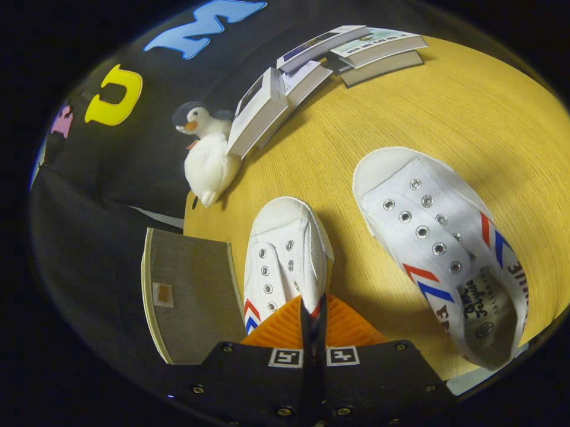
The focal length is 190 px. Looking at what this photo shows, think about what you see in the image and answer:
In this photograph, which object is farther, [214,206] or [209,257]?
[214,206]

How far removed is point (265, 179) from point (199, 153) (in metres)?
0.190

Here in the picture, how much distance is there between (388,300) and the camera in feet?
0.485

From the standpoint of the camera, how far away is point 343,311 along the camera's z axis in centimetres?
10.7

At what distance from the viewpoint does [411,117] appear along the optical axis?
0.563ft

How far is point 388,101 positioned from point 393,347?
0.305 m

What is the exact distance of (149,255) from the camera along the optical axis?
241 mm

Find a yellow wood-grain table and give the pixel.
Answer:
[510, 136]

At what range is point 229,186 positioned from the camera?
1.540 ft

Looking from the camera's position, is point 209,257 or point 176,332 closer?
point 176,332

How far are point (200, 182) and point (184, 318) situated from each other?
0.323 m

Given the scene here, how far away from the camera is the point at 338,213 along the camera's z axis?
21.9cm

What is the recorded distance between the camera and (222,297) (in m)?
0.287

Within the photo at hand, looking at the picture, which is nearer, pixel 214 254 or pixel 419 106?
pixel 419 106

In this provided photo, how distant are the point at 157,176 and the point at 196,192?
1.800 ft

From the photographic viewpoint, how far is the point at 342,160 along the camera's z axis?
0.234 m

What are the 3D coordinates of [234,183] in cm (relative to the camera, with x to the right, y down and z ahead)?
(-12.3, -8.3, 45.5)

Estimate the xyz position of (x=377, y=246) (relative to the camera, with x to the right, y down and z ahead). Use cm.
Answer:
(9.0, 3.7, 17.4)
